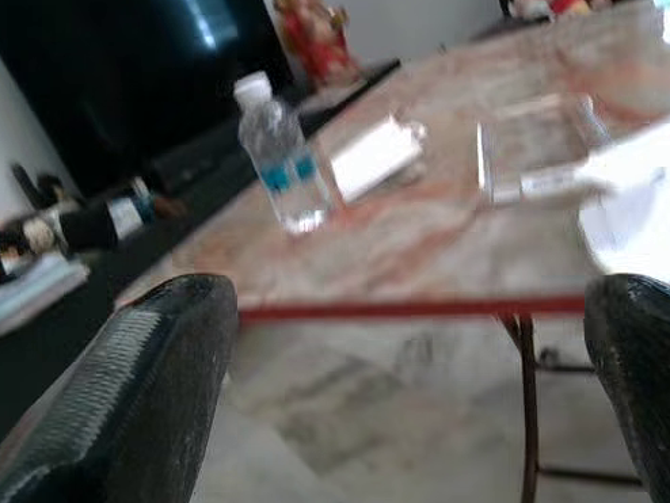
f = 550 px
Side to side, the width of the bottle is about 5 centimetres.
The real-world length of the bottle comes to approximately 14 centimetres.
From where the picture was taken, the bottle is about 46 centimetres away.
